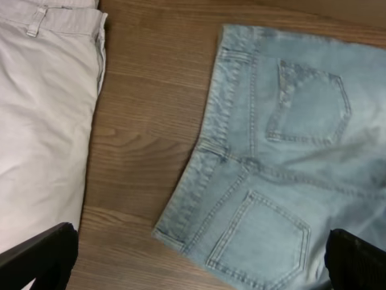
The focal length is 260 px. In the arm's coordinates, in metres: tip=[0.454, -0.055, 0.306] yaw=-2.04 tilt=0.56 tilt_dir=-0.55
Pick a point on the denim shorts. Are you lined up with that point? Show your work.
Denim shorts: pixel (298, 145)
Spot straight below the gripper: (191, 188)
Gap right in the image ≈ 0.169 m
Gap up in the image ≈ 0.069 m
Image right, in the arm's axes = (cos(yaw), sin(yaw)) = (cos(-2.04), sin(-2.04)) = (-0.452, -0.892)
Image up, in the arm's axes = (-sin(yaw), cos(yaw)) = (0.892, -0.452)
Move = gap right × image right + gap up × image up = 0.169 × (-0.452, -0.892) + 0.069 × (0.892, -0.452) = (-0.015, -0.182) m
Goal = tip + move = (0.454, -0.055) + (-0.015, -0.182) = (0.439, -0.237) m
Distance to move = √((-0.015)² + (-0.182)²) = 0.183 m
Lined up (within 0.02 m)? 0.183 ≥ 0.02, so no
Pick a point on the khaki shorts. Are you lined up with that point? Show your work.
Khaki shorts: pixel (18, 121)
Spot straight below the gripper: (191, 188)
Gap right in the image ≈ -0.241 m
Gap up in the image ≈ 0.090 m
Image right, in the arm's axes = (cos(yaw), sin(yaw)) = (cos(-2.04), sin(-2.04)) = (-0.452, -0.892)
Image up, in the arm's axes = (-sin(yaw), cos(yaw)) = (0.892, -0.452)
Move = gap right × image right + gap up × image up = -0.241 × (-0.452, -0.892) + 0.090 × (0.892, -0.452) = (0.189, 0.174) m
Goal = tip + move = (0.454, -0.055) + (0.189, 0.174) = (0.643, 0.119) m
Distance to move = √(0.189² + 0.174²) = 0.257 m
Lined up (within 0.02 m)? 0.257 ≥ 0.02, so no
